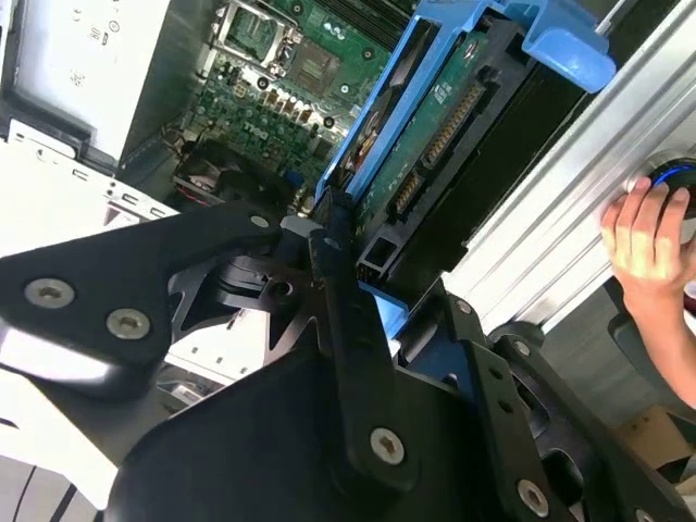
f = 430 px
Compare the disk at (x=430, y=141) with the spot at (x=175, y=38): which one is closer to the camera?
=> the disk at (x=430, y=141)
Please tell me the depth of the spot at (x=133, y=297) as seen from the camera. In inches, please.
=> 2.8 inches
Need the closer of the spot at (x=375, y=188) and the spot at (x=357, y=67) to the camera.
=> the spot at (x=375, y=188)
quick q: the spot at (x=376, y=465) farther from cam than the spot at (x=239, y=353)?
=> no
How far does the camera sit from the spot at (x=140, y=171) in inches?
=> 13.4 inches
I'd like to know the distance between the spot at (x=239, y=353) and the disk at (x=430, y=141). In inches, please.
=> 23.4 inches
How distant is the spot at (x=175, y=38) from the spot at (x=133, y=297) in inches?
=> 11.7 inches
